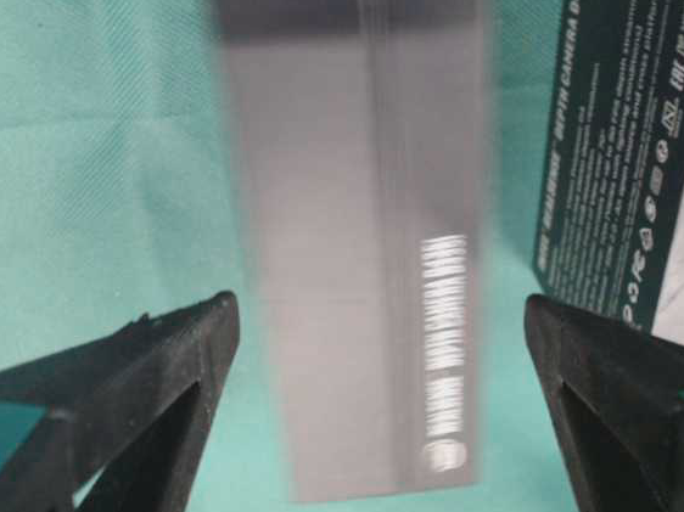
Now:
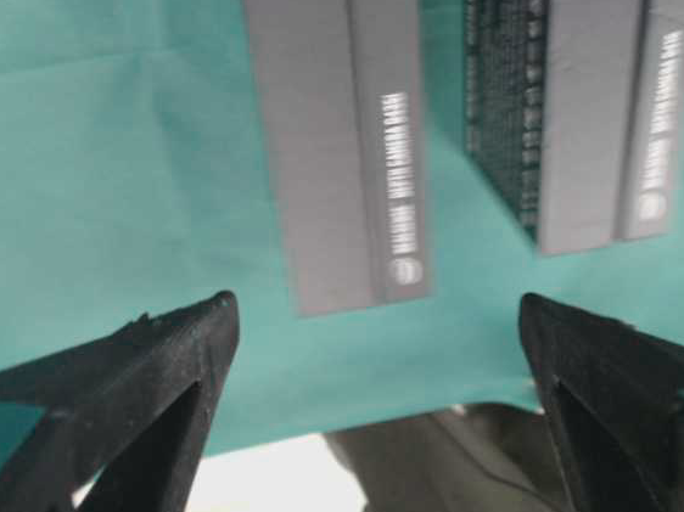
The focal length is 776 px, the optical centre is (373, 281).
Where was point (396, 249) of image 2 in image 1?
[431, 431]
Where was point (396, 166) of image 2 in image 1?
[439, 329]
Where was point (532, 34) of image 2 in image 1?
[661, 157]
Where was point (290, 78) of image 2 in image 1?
[299, 207]
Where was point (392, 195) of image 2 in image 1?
[431, 365]
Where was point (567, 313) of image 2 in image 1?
on the gripper
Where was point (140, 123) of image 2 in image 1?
[123, 204]
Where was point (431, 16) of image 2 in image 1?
[511, 97]
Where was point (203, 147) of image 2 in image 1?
[202, 238]
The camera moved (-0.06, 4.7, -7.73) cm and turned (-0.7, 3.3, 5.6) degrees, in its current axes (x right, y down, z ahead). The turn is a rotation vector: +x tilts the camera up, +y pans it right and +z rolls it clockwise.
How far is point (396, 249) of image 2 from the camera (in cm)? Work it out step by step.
Same point in image 1: (431, 431)
Lens distortion: small
With the camera's turn undone = (431, 431) rotated by (0.7, -3.3, -5.6) degrees = (400, 417)
Disparity in y = 417 - 249 = 168 px
Pixels from centre = 417 - 281 = 136 px
Depth = (focal length * move down - pixels from centre * move ahead) / disparity = (776 * 4.7 - 136 * (-7.73)) / 168 = (3647.2 - (-1051.28)) / 168 = 4698.48 / 168 = 28.0 cm
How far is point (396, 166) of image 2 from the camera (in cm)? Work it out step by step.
Same point in image 1: (439, 329)
Lens distortion: small
With the camera's turn undone = (439, 329) rotated by (0.7, -3.3, -5.6) degrees = (398, 315)
Disparity in y = 315 - 166 = 149 px
Pixels from centre = 315 - 281 = 34 px
Depth = (focal length * move down - pixels from centre * move ahead) / disparity = (776 * 4.7 - 34 * (-7.73)) / 149 = (3647.2 - (-262.82)) / 149 = 3910.02 / 149 = 26.2 cm
